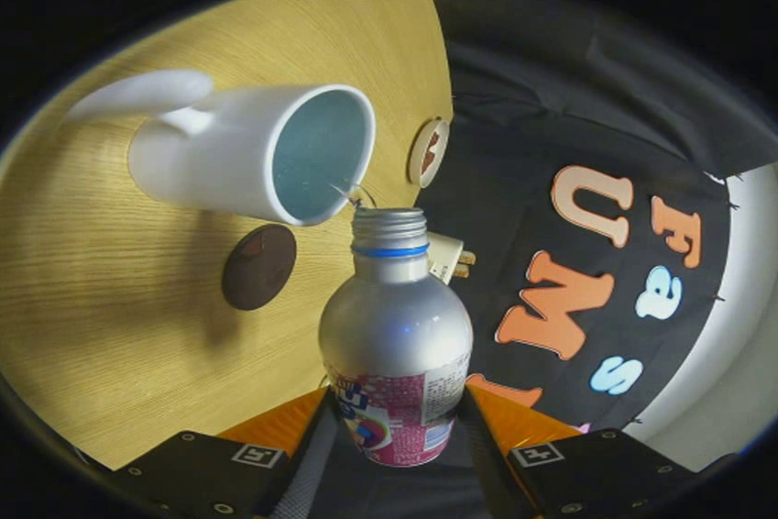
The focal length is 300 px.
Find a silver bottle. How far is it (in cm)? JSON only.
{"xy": [394, 327], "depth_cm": 10.4}
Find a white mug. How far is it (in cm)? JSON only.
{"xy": [255, 155], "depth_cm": 8.7}
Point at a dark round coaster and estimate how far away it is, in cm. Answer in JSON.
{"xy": [258, 266], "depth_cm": 25.9}
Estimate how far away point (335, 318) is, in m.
0.114
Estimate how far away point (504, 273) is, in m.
0.818
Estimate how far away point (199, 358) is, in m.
0.205
